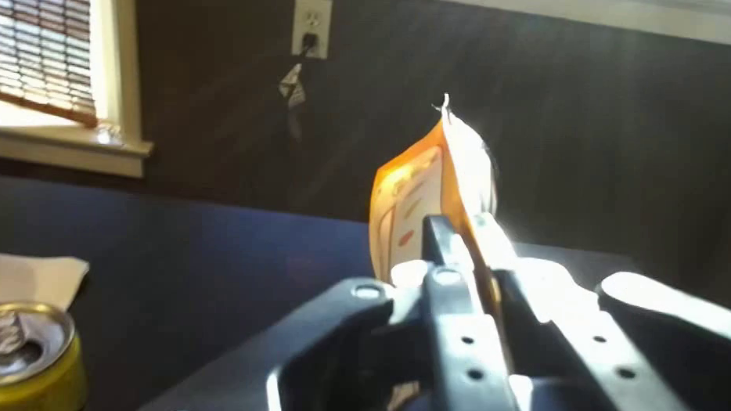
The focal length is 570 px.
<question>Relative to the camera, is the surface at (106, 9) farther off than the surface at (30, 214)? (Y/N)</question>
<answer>Y</answer>
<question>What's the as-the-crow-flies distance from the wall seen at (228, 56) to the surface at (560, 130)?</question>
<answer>67.9 cm</answer>
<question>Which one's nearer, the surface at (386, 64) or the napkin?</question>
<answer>the napkin</answer>
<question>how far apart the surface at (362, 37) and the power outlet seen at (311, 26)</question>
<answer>9.7 cm</answer>
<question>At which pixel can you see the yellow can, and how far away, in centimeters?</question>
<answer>(12, 385), 25.7 cm</answer>
